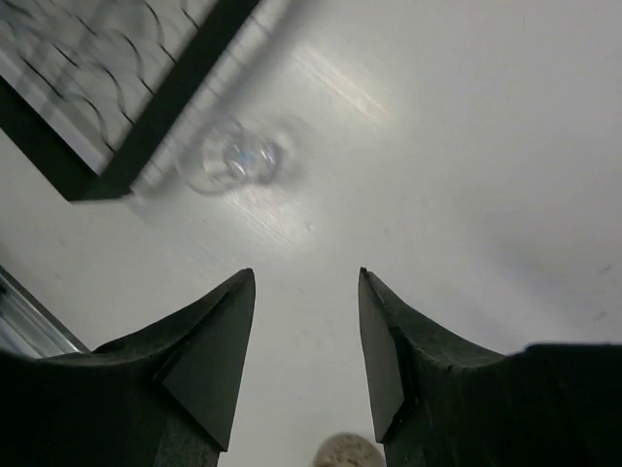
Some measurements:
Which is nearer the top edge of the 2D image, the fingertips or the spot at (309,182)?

The spot at (309,182) is closer to the top edge than the fingertips.

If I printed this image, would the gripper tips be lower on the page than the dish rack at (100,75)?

Yes.

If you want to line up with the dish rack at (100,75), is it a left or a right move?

Relative to the gripper, the dish rack at (100,75) is on the left.

